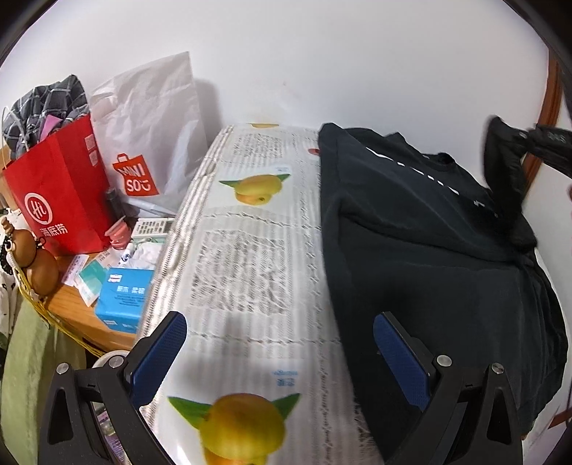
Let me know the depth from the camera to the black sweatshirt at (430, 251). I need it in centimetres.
Roughly 20.6 centimetres from the viewpoint.
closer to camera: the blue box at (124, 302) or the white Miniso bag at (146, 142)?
Pretty sure it's the blue box.
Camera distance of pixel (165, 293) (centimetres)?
I'd say 15.6 centimetres.
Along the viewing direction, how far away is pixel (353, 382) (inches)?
I'd say 5.0 inches.
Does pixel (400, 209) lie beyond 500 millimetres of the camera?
No.
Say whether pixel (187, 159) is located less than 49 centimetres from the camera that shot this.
Yes.
